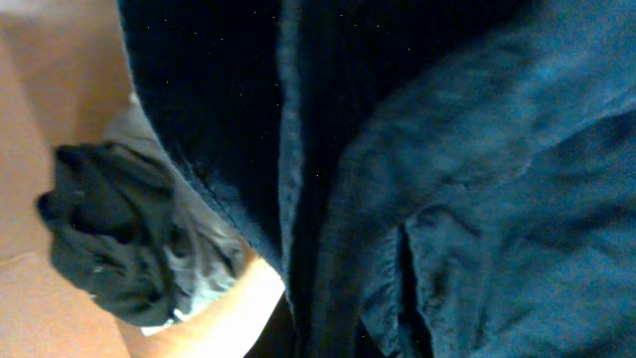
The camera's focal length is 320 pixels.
Point 126,279 appears at a camera distance of 40.3 centimetres.
The distance between the camera and point 82,100 comes out to 49.5 centimetres.
In this image, the depth of point 3,140 is roughly 59.7 centimetres.
For point 65,207 versus point 300,318, closer to the camera is point 300,318.
The vector from point 82,100 to point 300,318 has a length of 57.9 centimetres.
The photo places point 28,130 at a depth of 59.5 centimetres.
Point 249,320 has a depth from the camera of 44.0 centimetres.
The estimated distance from point 3,140 to point 65,207 is 36.1 centimetres.
